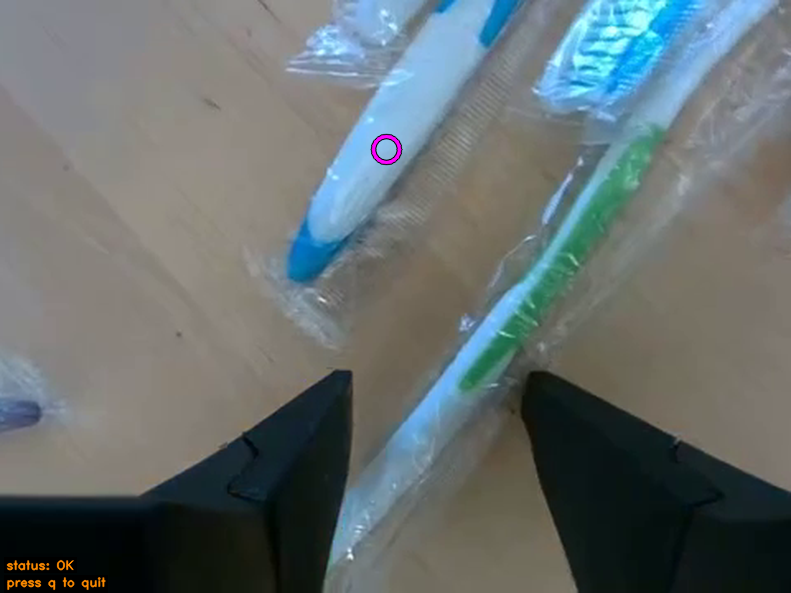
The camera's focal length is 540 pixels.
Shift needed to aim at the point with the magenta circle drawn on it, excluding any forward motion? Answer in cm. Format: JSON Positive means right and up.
{"right_cm": -1.1, "up_cm": 4.8}
